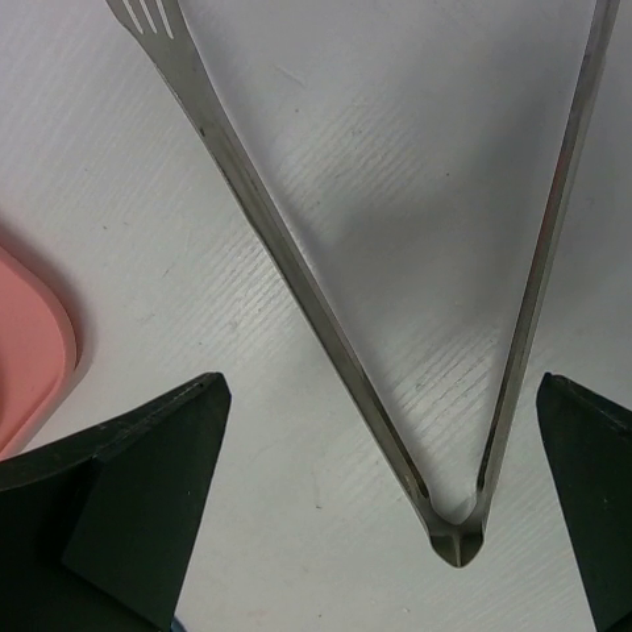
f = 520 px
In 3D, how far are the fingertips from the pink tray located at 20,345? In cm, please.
16.6

